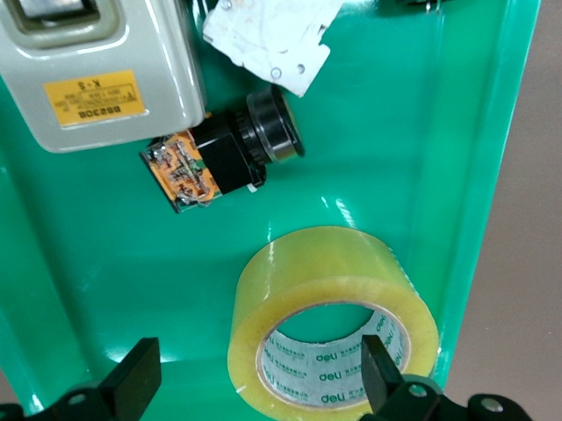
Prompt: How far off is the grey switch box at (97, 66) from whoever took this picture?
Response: The range from the camera to the grey switch box at (97, 66) is 10.8 cm.

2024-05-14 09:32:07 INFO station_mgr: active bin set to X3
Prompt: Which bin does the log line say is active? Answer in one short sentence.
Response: The active bin is X3.

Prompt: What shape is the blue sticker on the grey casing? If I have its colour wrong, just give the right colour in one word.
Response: Yellow

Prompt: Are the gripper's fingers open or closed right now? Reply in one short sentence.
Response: The gripper is open, with a wide gap between its fingers.

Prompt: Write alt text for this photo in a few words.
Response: Robot gripper above a tray of parts

